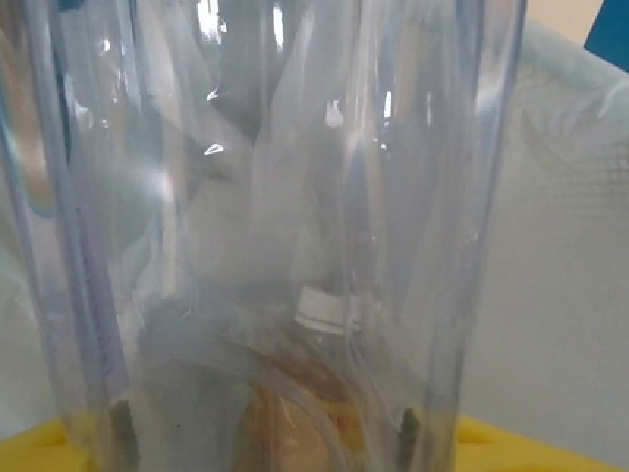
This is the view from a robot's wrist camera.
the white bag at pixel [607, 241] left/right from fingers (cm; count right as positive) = +9.0
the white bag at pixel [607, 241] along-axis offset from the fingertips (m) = 0.065
